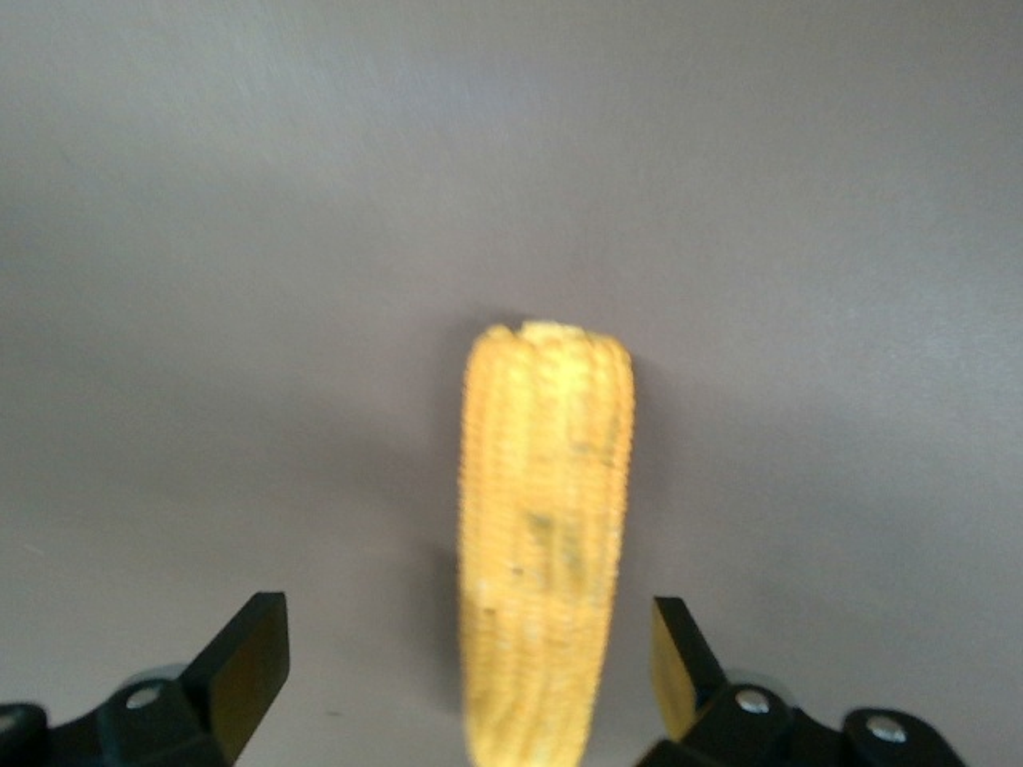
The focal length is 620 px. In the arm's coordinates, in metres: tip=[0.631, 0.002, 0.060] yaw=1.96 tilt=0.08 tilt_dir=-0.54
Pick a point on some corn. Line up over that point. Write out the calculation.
Corn: pixel (544, 528)
Going straight down, the gripper lands at: (481, 580)
Error right in the picture ≈ 0.018 m
Error up in the picture ≈ 0.018 m
Picture right, in the arm's axes = (cos(yaw), sin(yaw)) = (cos(1.96), sin(1.96)) = (-0.379, 0.925)
Picture up, in the arm's axes = (-sin(yaw), cos(yaw)) = (-0.925, -0.379)
Move = error right × picture right + error up × picture up = 0.018 × (-0.379, 0.925) + 0.018 × (-0.925, -0.379) = (-0.023, 0.010) m
Goal = tip + move = (0.631, 0.002) + (-0.023, 0.010) = (0.608, 0.012) m
Length of the move = √((-0.023)² + 0.010²) = 0.025 m
Lined up already (within 0.02 m)? 0.025 ≥ 0.02, so no
